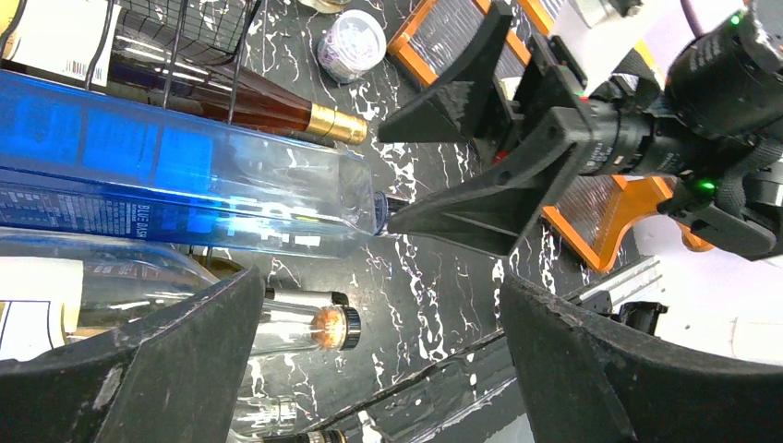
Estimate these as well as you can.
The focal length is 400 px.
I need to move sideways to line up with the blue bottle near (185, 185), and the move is 10 cm to the left.
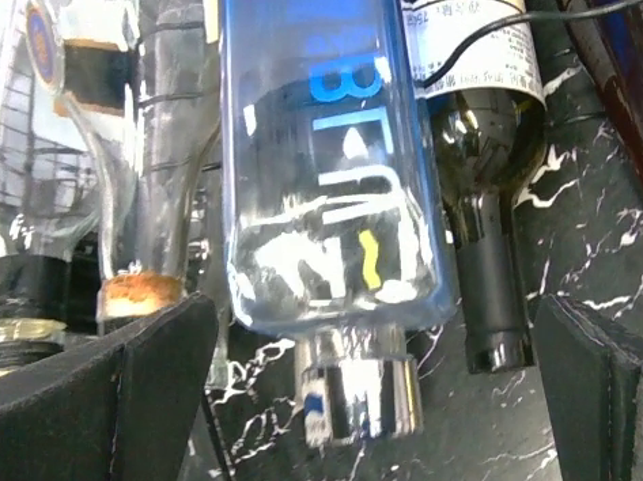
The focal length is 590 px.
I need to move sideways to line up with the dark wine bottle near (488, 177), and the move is 5 cm to the right.
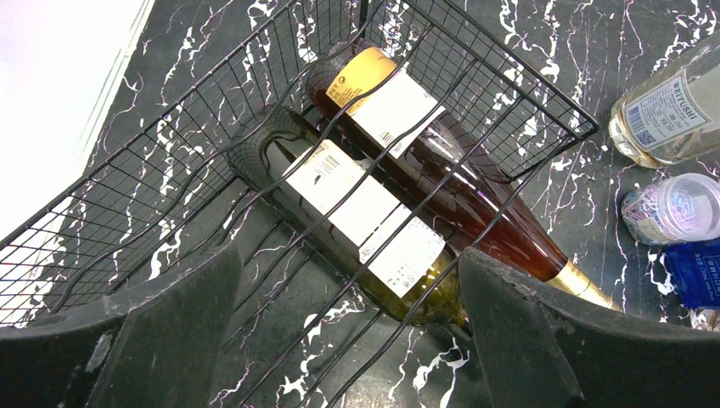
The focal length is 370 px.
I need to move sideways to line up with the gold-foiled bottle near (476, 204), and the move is 10 cm to the right.
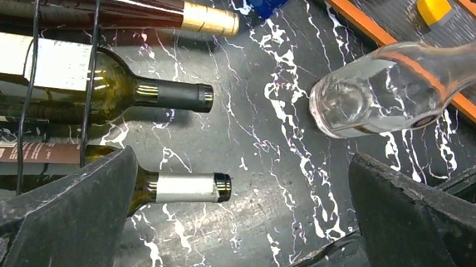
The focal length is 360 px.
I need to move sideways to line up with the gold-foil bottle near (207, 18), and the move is 4 cm to the left.
